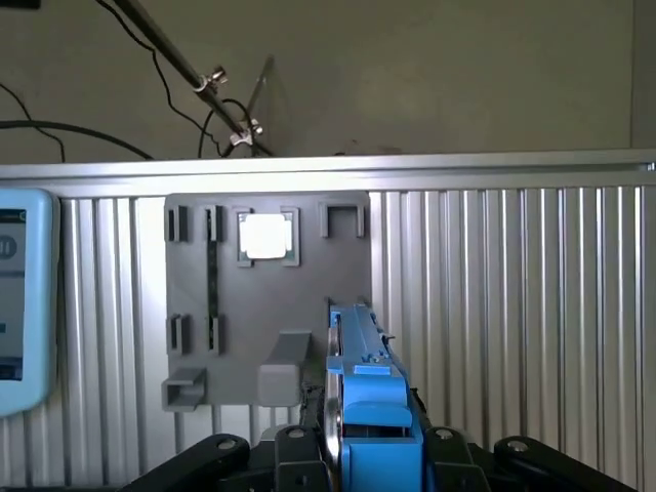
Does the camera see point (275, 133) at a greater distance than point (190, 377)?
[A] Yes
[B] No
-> [A] Yes
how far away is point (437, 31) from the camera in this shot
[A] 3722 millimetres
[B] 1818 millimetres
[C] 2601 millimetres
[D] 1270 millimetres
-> [D] 1270 millimetres
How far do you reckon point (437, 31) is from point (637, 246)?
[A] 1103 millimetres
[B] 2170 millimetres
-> [A] 1103 millimetres
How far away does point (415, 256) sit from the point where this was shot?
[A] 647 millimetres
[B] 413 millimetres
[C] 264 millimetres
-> [B] 413 millimetres
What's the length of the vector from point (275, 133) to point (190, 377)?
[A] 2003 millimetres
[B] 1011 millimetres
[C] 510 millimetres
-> [B] 1011 millimetres
